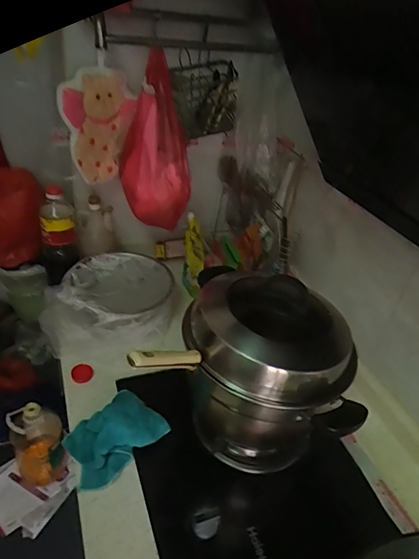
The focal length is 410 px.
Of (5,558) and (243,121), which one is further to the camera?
(5,558)

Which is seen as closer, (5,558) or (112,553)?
(112,553)

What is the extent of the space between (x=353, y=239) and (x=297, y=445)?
428mm

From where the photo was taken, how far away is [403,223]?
1047mm

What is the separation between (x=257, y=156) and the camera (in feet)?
3.251

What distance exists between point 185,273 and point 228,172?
32.4 centimetres

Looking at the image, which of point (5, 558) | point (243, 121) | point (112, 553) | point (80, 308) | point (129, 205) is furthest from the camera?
point (5, 558)

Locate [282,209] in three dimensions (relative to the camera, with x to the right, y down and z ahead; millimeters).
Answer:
(190, -182, 1058)

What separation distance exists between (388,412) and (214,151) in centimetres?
78.8

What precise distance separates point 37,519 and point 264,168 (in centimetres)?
131.9

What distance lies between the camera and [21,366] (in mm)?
1482

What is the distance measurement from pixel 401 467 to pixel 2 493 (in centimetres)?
130.4

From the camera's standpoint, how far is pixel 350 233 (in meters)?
0.862

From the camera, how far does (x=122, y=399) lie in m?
0.739

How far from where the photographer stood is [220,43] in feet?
3.176

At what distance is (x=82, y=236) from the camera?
1016mm

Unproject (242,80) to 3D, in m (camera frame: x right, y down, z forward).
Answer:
(0.079, -0.474, 0.968)

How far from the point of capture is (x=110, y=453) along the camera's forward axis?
678mm

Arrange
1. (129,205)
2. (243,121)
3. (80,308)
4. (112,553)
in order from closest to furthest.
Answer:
(112,553) < (80,308) < (243,121) < (129,205)

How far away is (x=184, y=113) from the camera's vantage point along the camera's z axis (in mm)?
982

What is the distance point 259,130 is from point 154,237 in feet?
1.470

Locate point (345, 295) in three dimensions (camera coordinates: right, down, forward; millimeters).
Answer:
(298, 35, 891)
